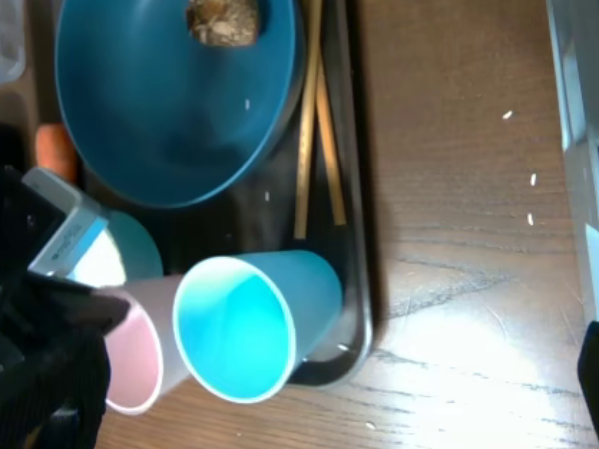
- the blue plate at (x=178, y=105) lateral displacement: left: 12.7cm
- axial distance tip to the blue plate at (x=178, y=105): 27.4cm
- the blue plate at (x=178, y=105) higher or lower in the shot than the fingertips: higher
